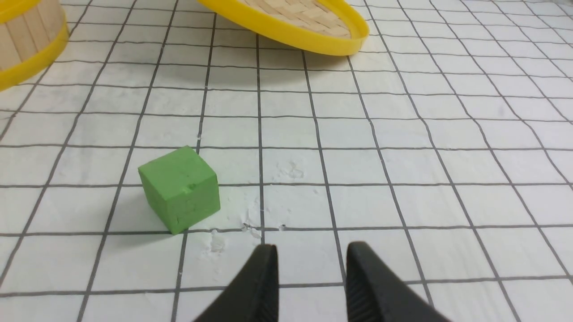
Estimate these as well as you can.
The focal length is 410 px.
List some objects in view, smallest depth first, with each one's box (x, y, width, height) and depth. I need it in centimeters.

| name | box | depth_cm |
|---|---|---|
| green cube | [138, 146, 82, 89] | 23.4 |
| yellow round tray | [0, 0, 68, 91] | 35.2 |
| yellow round tray | [198, 0, 171, 56] | 45.9 |

